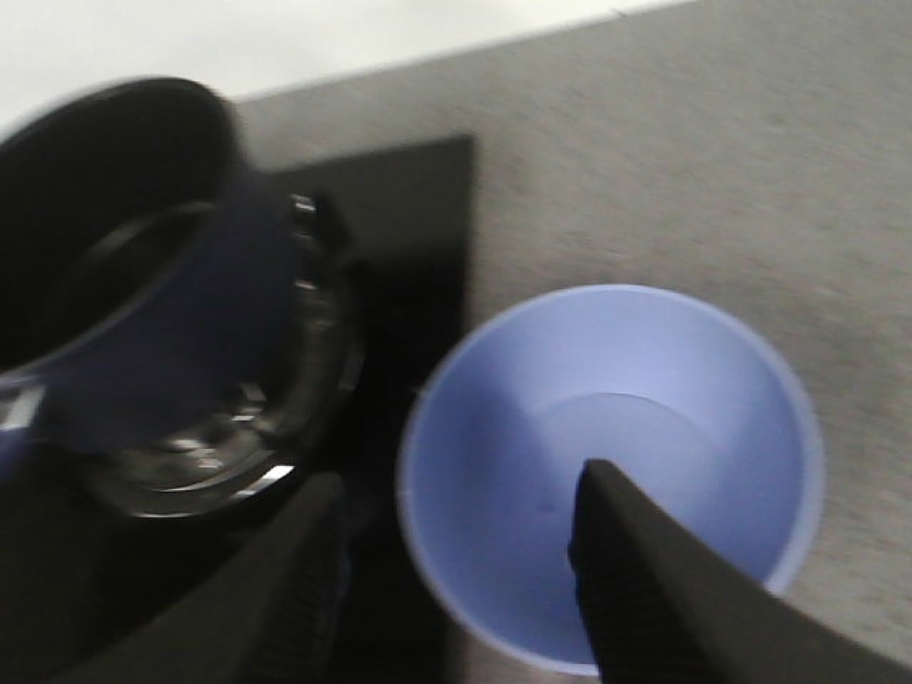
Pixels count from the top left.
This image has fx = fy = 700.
the light-blue bowl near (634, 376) left/right of gripper:
right
fingertips to the light-blue bowl along approach axis (cm):
19
